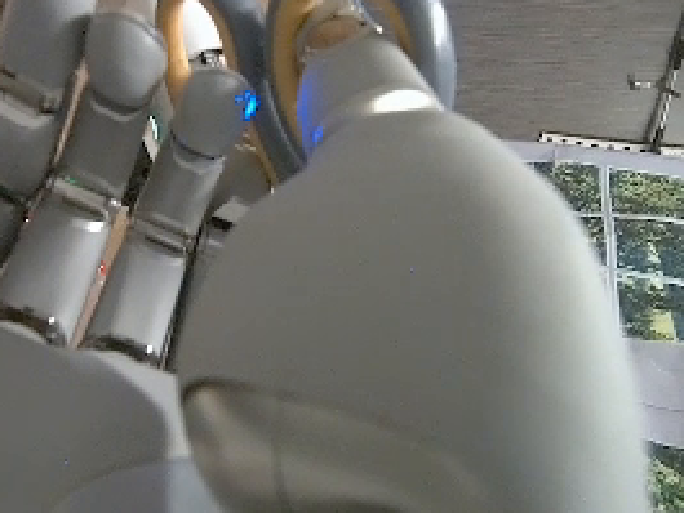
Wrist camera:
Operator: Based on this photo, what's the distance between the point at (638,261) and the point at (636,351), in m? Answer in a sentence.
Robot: Measured in 3D, the distance from the point at (638,261) to the point at (636,351) is 0.18 m.
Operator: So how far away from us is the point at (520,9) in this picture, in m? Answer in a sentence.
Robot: Looking through the camera, the point at (520,9) is about 1.96 m away.
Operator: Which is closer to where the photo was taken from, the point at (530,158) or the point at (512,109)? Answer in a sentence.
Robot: From the camera's viewpoint, the closer of the point at (530,158) and the point at (512,109) is the point at (530,158).
